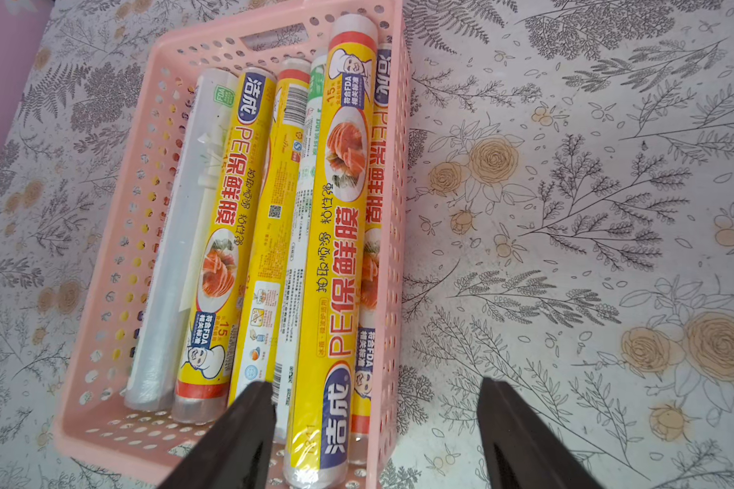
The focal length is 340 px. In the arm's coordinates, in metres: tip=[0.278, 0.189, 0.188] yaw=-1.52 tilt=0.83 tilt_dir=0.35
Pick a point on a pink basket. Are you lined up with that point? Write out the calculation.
Pink basket: pixel (138, 444)
Spot straight below the gripper: (445, 363)
Error right in the image ≈ -0.212 m
Error up in the image ≈ -0.053 m
Image right, in the arm's axes = (cos(yaw), sin(yaw)) = (cos(-1.52), sin(-1.52)) = (0.051, -0.999)
Image up, in the arm's axes = (-sin(yaw), cos(yaw)) = (0.999, 0.051)
Move = error right * image right + error up * image up = -0.212 * (0.051, -0.999) + (-0.053) * (0.999, 0.051) = (-0.064, 0.209) m
Goal = tip + move = (0.278, 0.189) + (-0.064, 0.209) = (0.214, 0.398) m
Distance to move = sqrt((-0.064)^2 + 0.209^2) = 0.219 m
Lined up (within 0.02 m)? 0.219 >= 0.02, so no
